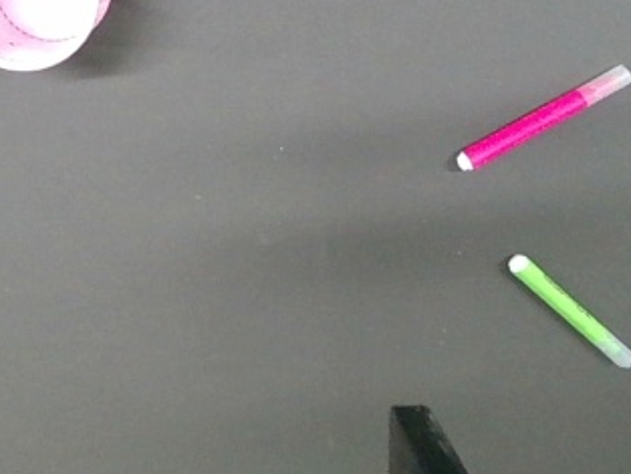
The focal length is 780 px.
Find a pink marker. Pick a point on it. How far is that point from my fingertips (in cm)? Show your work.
Where the fingertips would meet: at (164, 459), depth: about 16.4 cm
Pink marker: at (603, 85), depth: about 55.5 cm
Forward = object depth - fingertip depth = 55.5 - 16.4 = 39.1 cm
Right of the fingertips: about 28.9 cm
Down from the fingertips: about -11.8 cm
Straight-line distance = sqrt(forward^2 + right^2 + down^2) = sqrt(39.1^2 + 28.9^2 + (-11.8)^2) = 50.0 cm
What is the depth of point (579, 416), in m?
0.634
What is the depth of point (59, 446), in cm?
63.7
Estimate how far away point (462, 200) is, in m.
0.583
